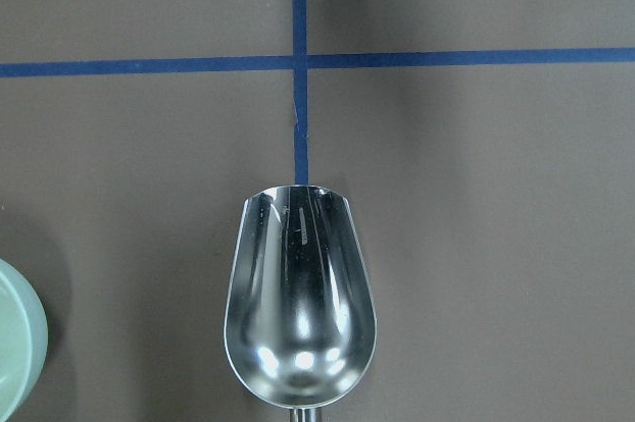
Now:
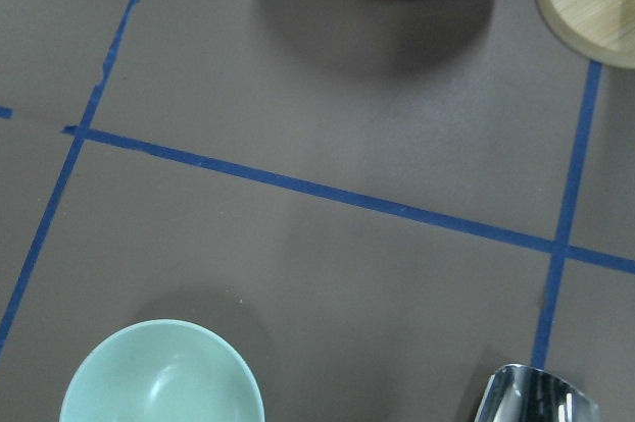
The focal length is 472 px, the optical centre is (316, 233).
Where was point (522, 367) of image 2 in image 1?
[279, 188]
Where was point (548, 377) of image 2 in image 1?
[305, 189]
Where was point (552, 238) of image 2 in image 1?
[291, 52]
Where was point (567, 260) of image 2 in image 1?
[309, 71]
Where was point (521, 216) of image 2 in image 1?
[256, 39]
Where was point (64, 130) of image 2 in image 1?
out of view
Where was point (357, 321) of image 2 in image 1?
[124, 192]
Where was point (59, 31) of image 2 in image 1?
out of view
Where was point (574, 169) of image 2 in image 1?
out of view
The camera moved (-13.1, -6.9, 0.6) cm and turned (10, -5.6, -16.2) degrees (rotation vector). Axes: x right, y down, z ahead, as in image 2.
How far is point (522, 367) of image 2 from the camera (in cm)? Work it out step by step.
Same point in image 1: (279, 188)
Lens distortion: small
With the camera's turn undone = (279, 188) rotated by (-10, 5.6, 16.2) degrees = (327, 268)
Disparity in x = 327 − 522 = -195 px
Pixels from centre = 327 − 316 = 11 px
Depth = (focal length × move right − pixels from centre × move ahead) / disparity = (472 × (-13.1) − 11 × 0.6) / (-195) = (-6183.2 − 6.6) / (-195) = -6189.8 / (-195) = 31.7 cm
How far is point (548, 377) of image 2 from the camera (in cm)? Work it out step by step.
Same point in image 1: (305, 189)
Lens distortion: small
With the camera's turn undone = (305, 189) rotated by (-10, 5.6, 16.2) degrees = (352, 276)
Disparity in x = 352 − 548 = -196 px
Pixels from centre = 352 − 316 = 36 px
Depth = (focal length × move right − pixels from centre × move ahead) / disparity = (472 × (-13.1) − 36 × 0.6) / (-196) = (-6183.2 − 21.6) / (-196) = -6204.8 / (-196) = 31.7 cm
